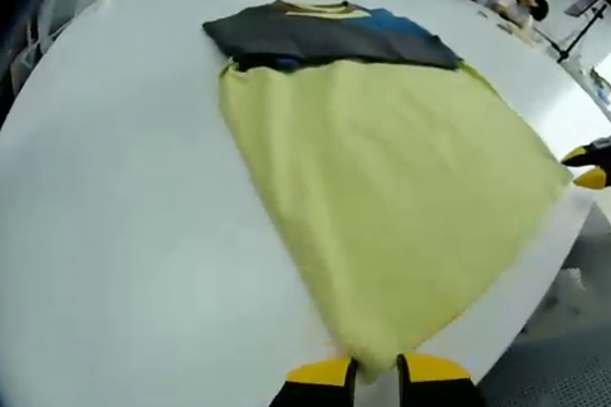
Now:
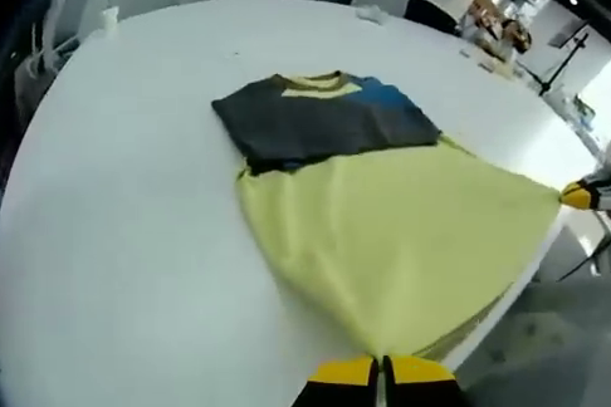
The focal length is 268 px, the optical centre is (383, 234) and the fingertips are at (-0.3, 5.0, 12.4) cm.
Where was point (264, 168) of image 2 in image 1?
[254, 63]
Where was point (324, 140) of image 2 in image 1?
[328, 45]
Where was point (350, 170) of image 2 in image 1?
[359, 77]
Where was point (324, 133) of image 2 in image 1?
[328, 40]
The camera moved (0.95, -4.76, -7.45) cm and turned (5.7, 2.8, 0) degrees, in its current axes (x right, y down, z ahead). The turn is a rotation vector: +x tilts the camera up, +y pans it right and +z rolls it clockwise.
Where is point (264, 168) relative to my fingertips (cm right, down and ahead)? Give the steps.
Same point in image 1: (254, 63)
Lens distortion: too large to triangulate
Depth by eye ≈ 25.2 cm
Right of the camera ≈ -12.3 cm
Down from the camera ≈ -6.9 cm
From the fingertips = (right, down, depth) - fingertips = (-12.3, -6.9, 25.2) - (-0.3, 5.0, 12.4) = (-12.0, -11.9, 12.8) cm
Is that point where the fingertips would close? no
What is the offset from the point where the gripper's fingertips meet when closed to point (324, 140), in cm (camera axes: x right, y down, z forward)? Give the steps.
Same point in image 1: (328, 45)
Lens distortion: too large to triangulate
Depth by eye ≈ 30.7 cm
Right of the camera ≈ -7.1 cm
Down from the camera ≈ -11.5 cm
From the fingertips = (right, down, depth) - fingertips = (-7.1, -11.5, 30.7) - (-0.3, 5.0, 12.4) = (-6.8, -16.5, 18.3) cm
Is that point where the fingertips would close? no
